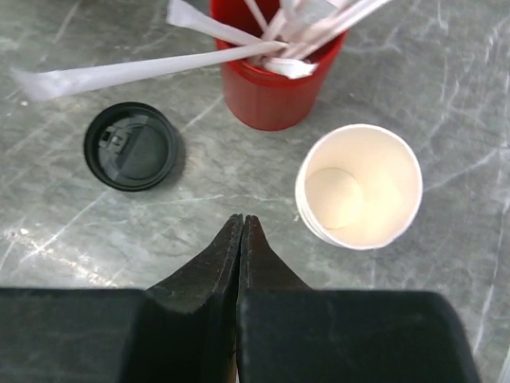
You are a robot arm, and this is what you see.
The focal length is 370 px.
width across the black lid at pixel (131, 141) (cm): 9.4
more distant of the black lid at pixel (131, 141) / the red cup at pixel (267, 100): black lid
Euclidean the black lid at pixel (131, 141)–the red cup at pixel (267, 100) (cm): 16.1
